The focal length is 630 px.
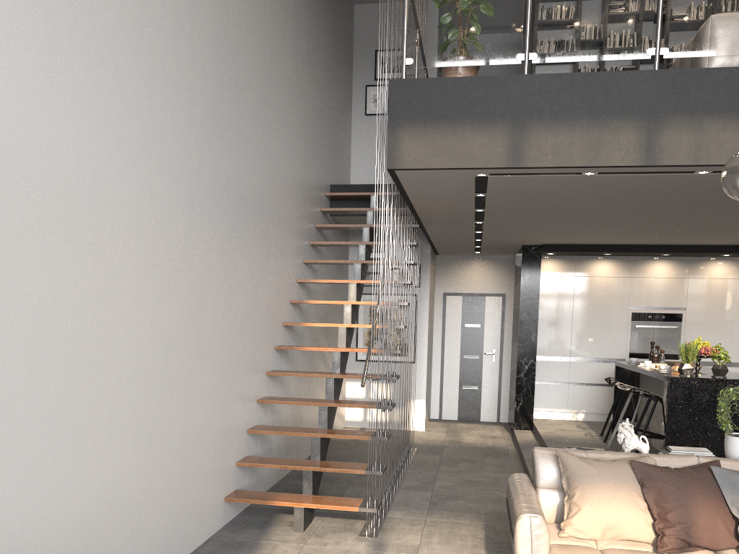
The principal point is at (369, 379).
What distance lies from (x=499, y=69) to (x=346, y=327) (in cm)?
604

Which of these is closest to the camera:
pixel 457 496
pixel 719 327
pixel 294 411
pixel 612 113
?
pixel 612 113

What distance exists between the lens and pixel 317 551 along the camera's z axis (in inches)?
171

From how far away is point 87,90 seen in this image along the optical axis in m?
2.95

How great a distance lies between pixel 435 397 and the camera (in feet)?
33.8

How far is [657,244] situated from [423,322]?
10.5ft

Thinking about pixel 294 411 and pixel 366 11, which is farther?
pixel 366 11

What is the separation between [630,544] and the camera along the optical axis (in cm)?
354

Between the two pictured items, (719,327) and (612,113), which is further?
(719,327)

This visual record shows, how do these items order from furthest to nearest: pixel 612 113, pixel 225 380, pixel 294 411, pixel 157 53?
pixel 294 411 > pixel 225 380 > pixel 612 113 > pixel 157 53

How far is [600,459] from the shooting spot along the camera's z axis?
12.6 feet

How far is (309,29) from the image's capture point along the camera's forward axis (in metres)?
6.63

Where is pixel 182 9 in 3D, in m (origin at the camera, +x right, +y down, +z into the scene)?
(-1.14, -2.25, 3.83)

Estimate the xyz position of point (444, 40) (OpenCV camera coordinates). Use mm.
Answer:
(512, -2331, 4331)

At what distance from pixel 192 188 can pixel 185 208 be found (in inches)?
6.8

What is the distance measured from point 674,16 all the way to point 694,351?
9.40ft

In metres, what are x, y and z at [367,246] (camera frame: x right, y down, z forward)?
(-0.02, -1.48, 6.99)

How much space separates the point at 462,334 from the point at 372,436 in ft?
17.7

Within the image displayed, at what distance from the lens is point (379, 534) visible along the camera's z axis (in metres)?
4.72

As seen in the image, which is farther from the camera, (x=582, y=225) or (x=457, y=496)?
(x=582, y=225)

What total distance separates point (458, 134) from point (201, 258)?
6.34 feet

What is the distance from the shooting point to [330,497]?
4887 mm

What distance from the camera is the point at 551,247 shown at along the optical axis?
27.4 ft
